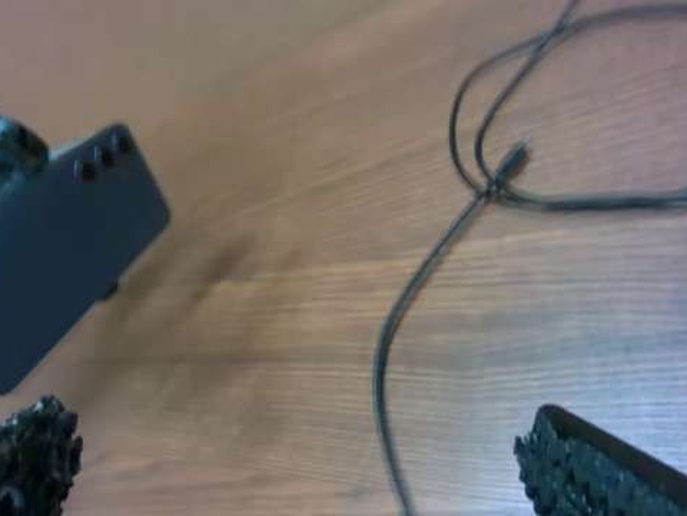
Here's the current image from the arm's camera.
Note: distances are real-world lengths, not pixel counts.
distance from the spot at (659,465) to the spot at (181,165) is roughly 62.1 cm
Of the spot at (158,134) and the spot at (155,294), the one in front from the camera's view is the spot at (155,294).
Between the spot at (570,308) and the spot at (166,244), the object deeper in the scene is the spot at (166,244).
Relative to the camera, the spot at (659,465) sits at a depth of 7.2 cm.
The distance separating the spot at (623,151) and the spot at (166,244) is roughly 44.2 cm.
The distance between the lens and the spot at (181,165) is 61.1 cm.
